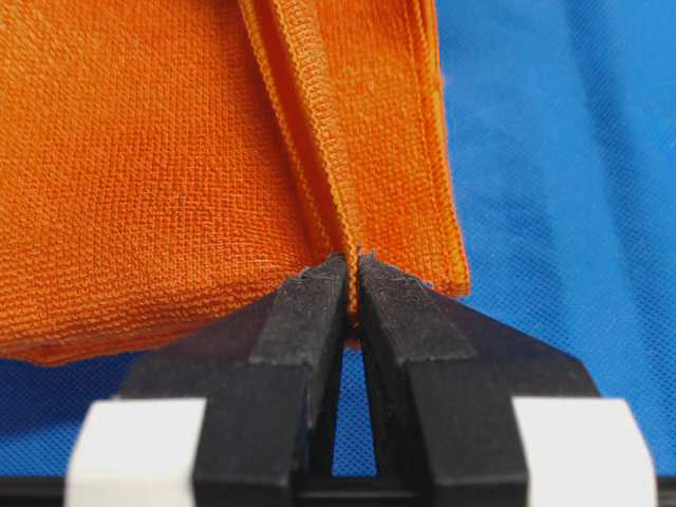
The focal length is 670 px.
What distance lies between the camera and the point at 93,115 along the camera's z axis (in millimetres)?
186

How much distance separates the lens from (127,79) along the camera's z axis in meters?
0.189

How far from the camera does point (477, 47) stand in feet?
0.684

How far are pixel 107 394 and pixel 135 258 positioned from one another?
45 millimetres

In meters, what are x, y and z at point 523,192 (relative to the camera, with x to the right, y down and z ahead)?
(0.058, -0.017, 0.197)

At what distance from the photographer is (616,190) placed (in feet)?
0.640

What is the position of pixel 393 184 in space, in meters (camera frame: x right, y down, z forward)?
(0.018, -0.017, 0.180)

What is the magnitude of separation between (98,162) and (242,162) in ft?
0.128

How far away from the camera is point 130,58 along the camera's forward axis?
7.50 inches

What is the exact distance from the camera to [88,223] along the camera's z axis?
0.176 m

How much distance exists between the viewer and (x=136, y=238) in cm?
17.4

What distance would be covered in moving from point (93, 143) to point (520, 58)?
0.129m

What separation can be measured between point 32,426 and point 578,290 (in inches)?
6.23

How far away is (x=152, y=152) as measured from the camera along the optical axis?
0.595 feet

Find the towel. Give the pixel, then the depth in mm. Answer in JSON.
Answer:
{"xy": [149, 170], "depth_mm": 179}
